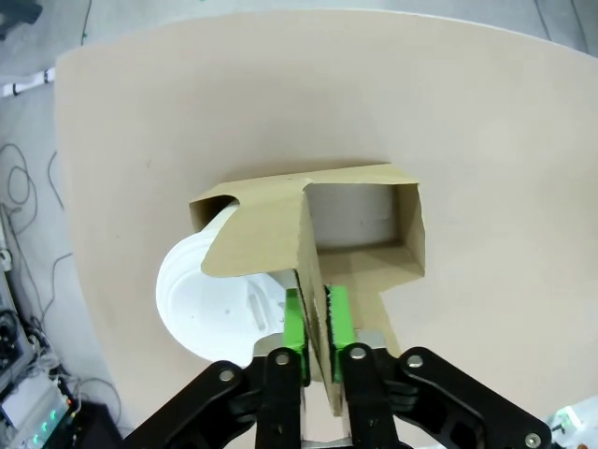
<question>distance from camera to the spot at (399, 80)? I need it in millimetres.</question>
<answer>approximately 306 millimetres</answer>
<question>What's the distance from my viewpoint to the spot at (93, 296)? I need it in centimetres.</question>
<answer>approximately 38.0 centimetres</answer>
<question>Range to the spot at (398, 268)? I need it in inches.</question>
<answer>approximately 12.1 inches</answer>
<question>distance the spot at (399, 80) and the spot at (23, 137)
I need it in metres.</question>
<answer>approximately 1.673 metres</answer>
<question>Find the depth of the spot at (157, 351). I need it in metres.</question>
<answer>approximately 0.399 metres</answer>
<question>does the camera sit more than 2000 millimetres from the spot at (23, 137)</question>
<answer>nope</answer>
